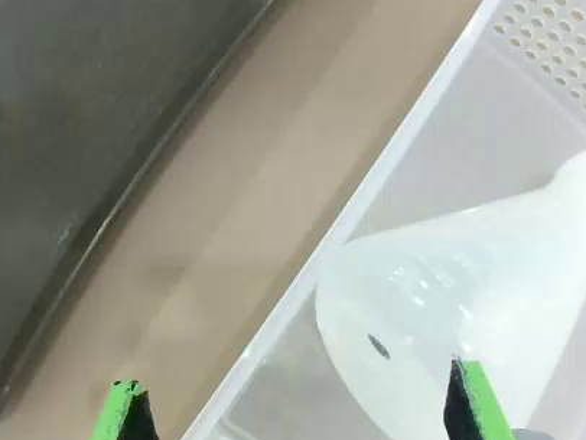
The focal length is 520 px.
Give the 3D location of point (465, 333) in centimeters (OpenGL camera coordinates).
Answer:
(6.3, -4.1, -18.1)

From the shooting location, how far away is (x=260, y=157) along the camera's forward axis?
0.26 m

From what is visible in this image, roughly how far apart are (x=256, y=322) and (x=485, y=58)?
0.20m

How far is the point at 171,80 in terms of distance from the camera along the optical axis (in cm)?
25.7

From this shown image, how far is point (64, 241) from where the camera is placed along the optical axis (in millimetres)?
237

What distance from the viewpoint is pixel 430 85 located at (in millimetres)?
198

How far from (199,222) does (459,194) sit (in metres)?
0.14

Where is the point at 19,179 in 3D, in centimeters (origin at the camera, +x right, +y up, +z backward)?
(-13.7, 2.3, -23.9)

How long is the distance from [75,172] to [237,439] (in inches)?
5.99

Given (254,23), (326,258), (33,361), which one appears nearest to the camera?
(326,258)

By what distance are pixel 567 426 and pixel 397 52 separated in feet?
0.78

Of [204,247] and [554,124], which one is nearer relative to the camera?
[204,247]

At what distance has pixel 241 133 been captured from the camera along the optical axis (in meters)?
0.26

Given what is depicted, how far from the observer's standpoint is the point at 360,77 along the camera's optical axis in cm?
27.4

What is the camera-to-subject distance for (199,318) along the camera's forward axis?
24.2cm

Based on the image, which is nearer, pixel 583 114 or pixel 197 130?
pixel 197 130

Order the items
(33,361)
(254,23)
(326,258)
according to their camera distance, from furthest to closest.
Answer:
(254,23) > (33,361) > (326,258)

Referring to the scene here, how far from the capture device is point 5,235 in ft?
0.77

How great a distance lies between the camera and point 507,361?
7.14 inches

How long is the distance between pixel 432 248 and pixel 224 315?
10.6 centimetres

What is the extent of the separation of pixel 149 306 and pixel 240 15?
15.9 centimetres

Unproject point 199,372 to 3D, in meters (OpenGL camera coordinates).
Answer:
(-0.044, -0.072, -0.238)

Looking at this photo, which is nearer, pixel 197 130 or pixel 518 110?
pixel 197 130
